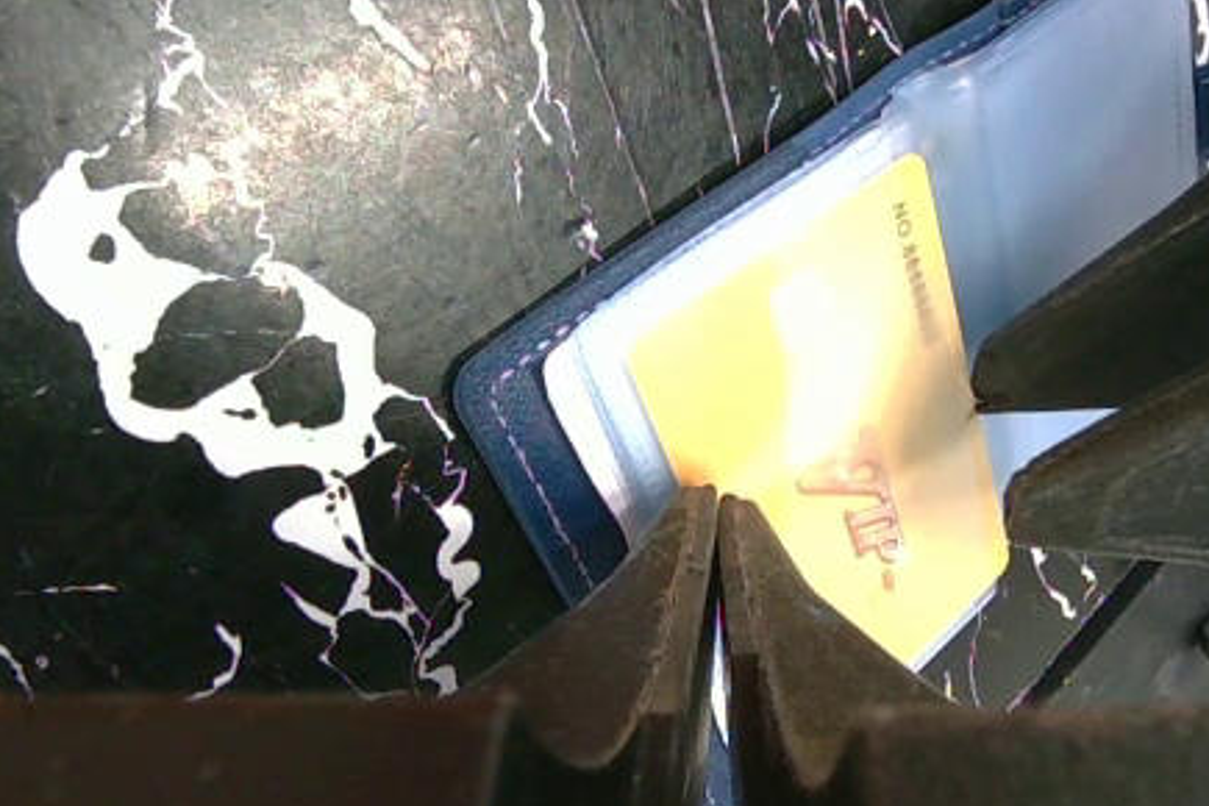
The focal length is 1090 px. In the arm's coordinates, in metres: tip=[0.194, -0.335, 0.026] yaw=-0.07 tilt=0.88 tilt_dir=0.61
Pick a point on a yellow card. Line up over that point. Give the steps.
Yellow card: at (807, 390)
Where the gripper would land: (663, 491)
Offset right in the image: about 0.020 m
Offset up in the image: about 0.013 m
Image right, in the arm's axes = (cos(yaw), sin(yaw)) = (cos(-0.07), sin(-0.07)) = (0.998, -0.070)
Image up, in the arm's axes = (-sin(yaw), cos(yaw)) = (0.070, 0.998)
Move = offset right * image right + offset up * image up = 0.020 * (0.998, -0.070) + 0.013 * (0.070, 0.998) = (0.021, 0.012) m
New position = tip + move = (0.194, -0.335) + (0.021, 0.012) = (0.215, -0.323) m
Distance to move = sqrt(0.021^2 + 0.012^2) = 0.024 m
Lined up to begin with (within 0.02 m)? 0.024 >= 0.02, so no
